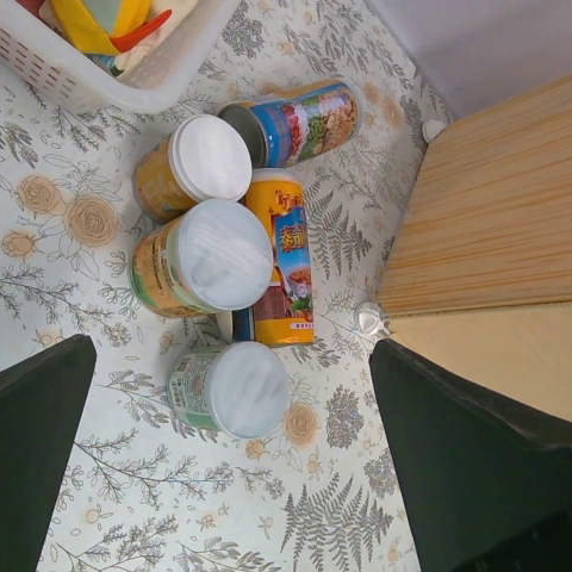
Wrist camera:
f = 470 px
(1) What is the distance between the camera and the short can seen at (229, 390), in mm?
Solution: 314 mm
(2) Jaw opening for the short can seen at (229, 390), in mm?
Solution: 59 mm
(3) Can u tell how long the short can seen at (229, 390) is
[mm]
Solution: 91 mm
